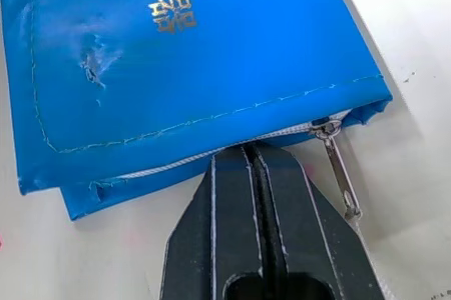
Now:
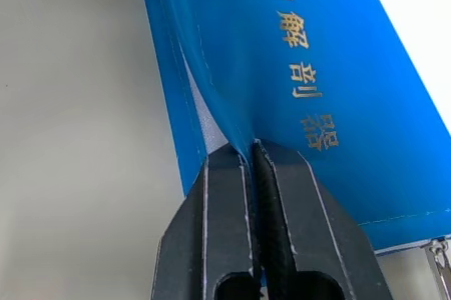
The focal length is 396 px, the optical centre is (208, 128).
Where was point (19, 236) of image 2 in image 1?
out of view
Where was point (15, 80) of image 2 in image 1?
out of view
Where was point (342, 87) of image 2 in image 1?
out of view
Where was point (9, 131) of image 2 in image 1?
out of view
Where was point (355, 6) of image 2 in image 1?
out of view
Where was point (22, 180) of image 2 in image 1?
out of view
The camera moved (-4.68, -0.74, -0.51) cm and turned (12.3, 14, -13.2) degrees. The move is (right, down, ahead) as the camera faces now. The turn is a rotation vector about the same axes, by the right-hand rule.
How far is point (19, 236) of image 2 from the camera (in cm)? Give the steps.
Same point in image 1: out of view, so can't triangulate
Depth by eye ≈ 8.8 cm
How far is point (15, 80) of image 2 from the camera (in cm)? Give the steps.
Same point in image 1: out of view, so can't triangulate
Depth by eye ≈ 10.6 cm
